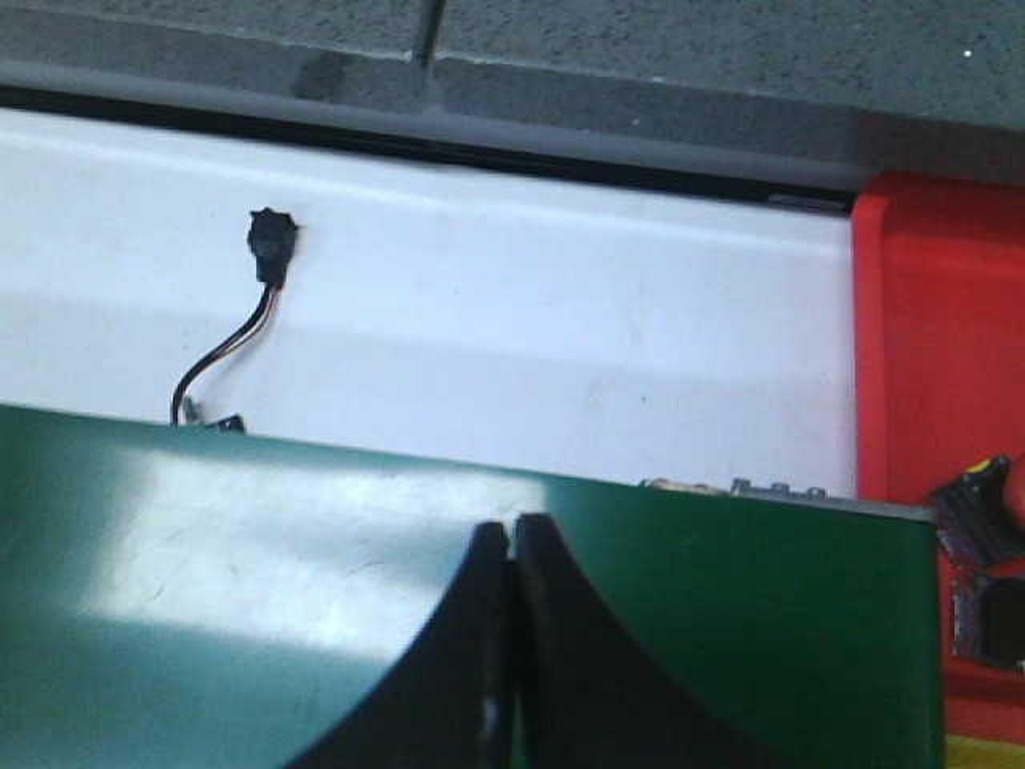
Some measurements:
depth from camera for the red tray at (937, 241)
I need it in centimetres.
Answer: The camera is 40.1 centimetres from the red tray at (937, 241).
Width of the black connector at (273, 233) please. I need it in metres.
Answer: Approximately 0.022 metres.
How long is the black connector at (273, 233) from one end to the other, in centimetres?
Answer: It's about 3.5 centimetres long.
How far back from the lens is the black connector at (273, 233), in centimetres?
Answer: It's 39.9 centimetres away.
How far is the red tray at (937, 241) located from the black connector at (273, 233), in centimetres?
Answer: Somewhere around 33.5 centimetres.
